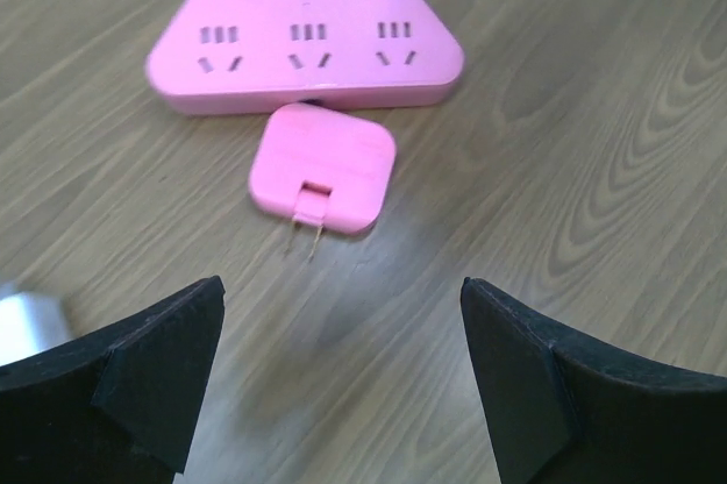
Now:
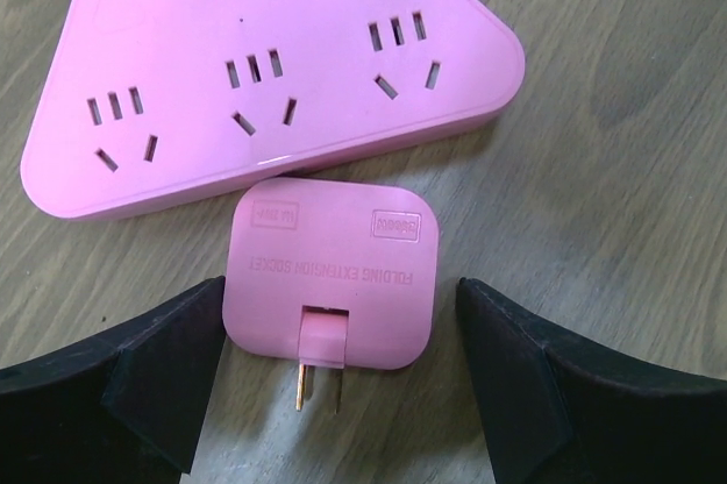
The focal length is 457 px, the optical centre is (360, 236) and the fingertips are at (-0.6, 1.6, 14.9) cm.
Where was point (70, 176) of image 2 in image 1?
[180, 69]
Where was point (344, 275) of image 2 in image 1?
[332, 167]
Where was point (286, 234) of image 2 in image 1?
[301, 137]
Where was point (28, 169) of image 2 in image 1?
[153, 60]
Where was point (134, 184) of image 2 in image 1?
[219, 82]
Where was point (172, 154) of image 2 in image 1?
[248, 70]
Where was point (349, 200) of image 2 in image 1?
[345, 125]
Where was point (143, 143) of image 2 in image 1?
[231, 60]
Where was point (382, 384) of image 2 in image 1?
[347, 249]
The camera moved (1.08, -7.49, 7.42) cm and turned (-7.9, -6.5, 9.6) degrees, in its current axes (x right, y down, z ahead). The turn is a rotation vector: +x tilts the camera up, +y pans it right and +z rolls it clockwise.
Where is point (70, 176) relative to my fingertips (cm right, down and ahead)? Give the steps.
Match in image 1: (180, 69)
Lens distortion: small
Without the rotation = (180, 69) rotated by (7.9, 6.5, -9.6) degrees = (199, 32)
Parallax in y = 32 - 176 = -144 px
Pixels from centre = 32 - 236 = -204 px
Depth = (focal length · move down - pixels from centre · move ahead) / parallax = (457 · (-7.49) - (-204) · 7.42) / (-144) = (-3422.93 - (-1513.68)) / (-144) = -1909.25 / (-144) = 13.3 cm
Right of the camera ≈ -8.6 cm
Down from the camera ≈ -1.8 cm
From the fingertips = (right, down, depth) - fingertips = (-8.6, -1.8, 13.3) - (-0.6, 1.6, 14.9) = (-8.0, -3.4, -1.6) cm
Between the fingers? no
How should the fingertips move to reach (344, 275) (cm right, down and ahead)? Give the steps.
Match in image 1: (332, 167)
Lens distortion: small
Without the rotation = (332, 167) rotated by (7.9, 6.5, -9.6) degrees = (367, 103)
Parallax in y = 103 - 275 = -172 px
Pixels from centre = 103 - 236 = -133 px
Depth = (focal length · move down - pixels from centre · move ahead) / parallax = (457 · (-7.49) - (-133) · 7.42) / (-172) = (-3422.93 - (-986.86)) / (-172) = -2436.07 / (-172) = 14.2 cm
Right of the camera = (x - centre x) · depth / focal length = (344 - 360) · 14.2 / 457 = -0.5 cm
Down from the camera = (y - centre y) · depth / focal length = (275 - 236) · 14.2 / 457 = 1.2 cm
From the fingertips = (right, down, depth) - fingertips = (-0.5, 1.2, 14.2) - (-0.6, 1.6, 14.9) = (0.1, -0.4, -0.7) cm
Between the fingers? yes
